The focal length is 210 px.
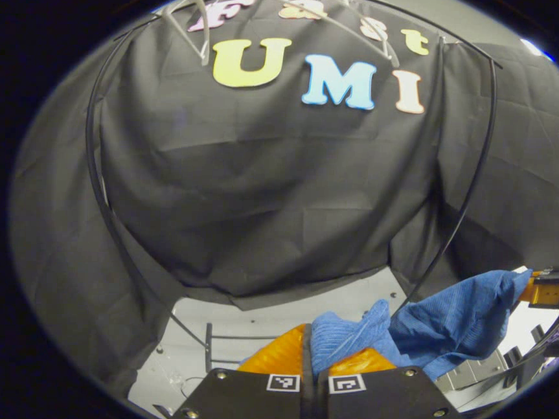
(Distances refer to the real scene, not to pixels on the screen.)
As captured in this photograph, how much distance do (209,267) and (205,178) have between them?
53.6cm

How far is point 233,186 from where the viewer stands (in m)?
0.836

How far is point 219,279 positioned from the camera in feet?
3.400

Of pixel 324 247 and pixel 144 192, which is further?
pixel 324 247

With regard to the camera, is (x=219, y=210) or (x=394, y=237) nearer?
(x=219, y=210)

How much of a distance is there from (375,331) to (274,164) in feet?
2.612

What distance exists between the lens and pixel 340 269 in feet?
3.558

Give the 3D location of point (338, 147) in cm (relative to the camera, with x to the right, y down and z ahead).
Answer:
(24.7, -31.1, 83.7)

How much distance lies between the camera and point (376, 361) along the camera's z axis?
0.068m

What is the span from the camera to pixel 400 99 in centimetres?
74.2

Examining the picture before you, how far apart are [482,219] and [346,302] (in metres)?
0.928

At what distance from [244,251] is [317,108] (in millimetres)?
801

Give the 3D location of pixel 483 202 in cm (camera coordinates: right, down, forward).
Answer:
(104.4, -6.2, 67.9)

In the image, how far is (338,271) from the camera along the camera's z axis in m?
1.091

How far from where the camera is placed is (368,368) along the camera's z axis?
6.3 cm

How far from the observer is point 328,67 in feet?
2.229

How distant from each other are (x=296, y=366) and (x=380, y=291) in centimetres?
117.2

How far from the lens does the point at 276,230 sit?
0.935 metres

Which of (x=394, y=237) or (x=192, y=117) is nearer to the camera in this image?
(x=192, y=117)

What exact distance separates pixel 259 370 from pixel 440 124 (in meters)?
1.269

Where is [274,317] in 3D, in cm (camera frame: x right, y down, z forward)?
(-4.9, 61.8, 92.6)
